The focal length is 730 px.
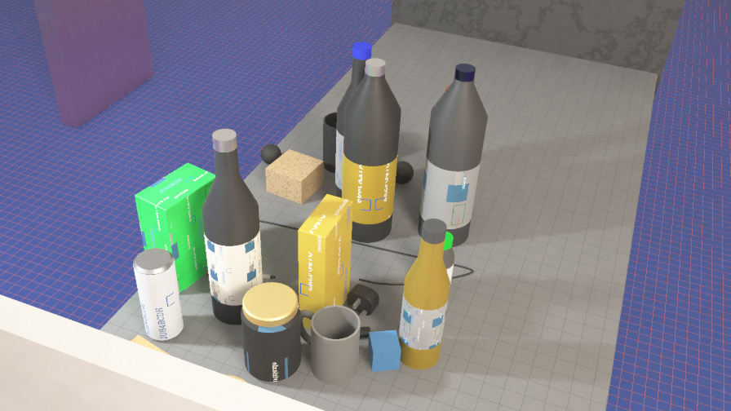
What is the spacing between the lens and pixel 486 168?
1435 mm

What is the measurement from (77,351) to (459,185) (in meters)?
0.844

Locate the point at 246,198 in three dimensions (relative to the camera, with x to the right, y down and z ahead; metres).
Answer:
(-0.157, -0.009, 0.964)

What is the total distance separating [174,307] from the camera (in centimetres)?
101.0

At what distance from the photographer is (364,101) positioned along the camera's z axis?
1.093 m

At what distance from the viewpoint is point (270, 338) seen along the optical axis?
0.928 metres

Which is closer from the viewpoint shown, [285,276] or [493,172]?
[285,276]

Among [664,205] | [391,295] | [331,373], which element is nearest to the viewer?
[331,373]

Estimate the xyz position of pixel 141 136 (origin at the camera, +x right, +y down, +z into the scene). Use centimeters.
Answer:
(-82.5, -25.4, 268.2)

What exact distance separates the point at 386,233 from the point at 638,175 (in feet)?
1.809

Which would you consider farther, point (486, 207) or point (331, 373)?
point (486, 207)

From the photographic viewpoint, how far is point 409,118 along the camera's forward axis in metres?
1.581

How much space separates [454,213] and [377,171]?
5.82 inches

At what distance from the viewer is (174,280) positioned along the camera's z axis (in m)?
0.988

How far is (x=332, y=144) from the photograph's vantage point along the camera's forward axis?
136.2 centimetres

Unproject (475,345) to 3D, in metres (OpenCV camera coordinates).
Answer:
(0.159, 0.203, 1.055)

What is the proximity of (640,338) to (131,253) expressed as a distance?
146.3cm

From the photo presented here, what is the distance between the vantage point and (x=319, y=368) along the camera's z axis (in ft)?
3.202

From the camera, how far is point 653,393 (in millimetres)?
1818

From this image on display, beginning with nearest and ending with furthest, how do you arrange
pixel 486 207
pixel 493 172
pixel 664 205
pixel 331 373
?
pixel 331 373 < pixel 486 207 < pixel 493 172 < pixel 664 205

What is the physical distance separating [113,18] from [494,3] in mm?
1550

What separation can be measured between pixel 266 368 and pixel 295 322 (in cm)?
7.9

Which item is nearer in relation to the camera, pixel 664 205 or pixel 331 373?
pixel 331 373
